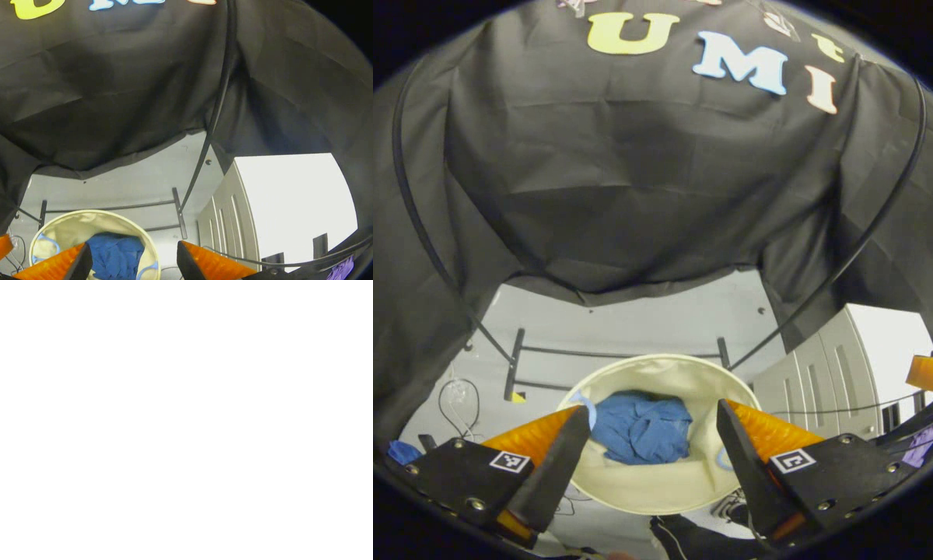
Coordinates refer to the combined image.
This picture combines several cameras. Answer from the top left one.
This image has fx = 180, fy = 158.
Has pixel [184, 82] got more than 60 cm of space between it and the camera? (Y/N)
Y

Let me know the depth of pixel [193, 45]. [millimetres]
970 mm

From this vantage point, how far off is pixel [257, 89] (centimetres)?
110.5 cm

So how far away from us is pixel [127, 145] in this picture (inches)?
50.8 in

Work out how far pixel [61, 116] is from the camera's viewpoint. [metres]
0.873 m

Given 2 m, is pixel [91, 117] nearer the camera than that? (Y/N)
Y

